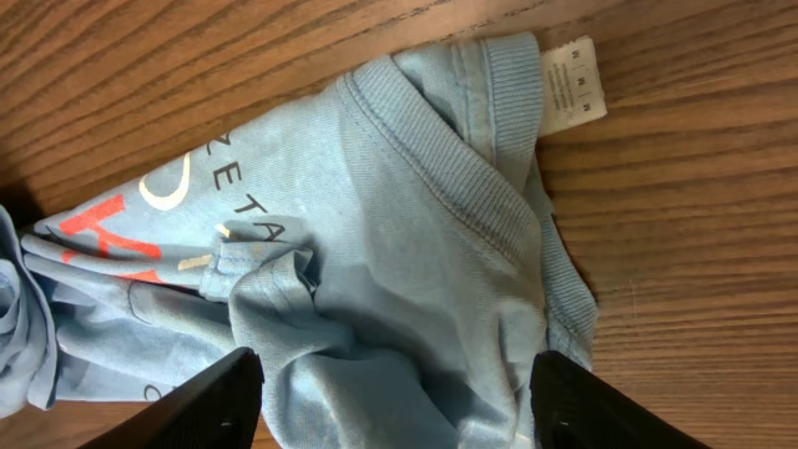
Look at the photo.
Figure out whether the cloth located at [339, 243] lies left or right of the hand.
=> left
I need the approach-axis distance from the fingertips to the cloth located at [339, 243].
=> 7.3 cm
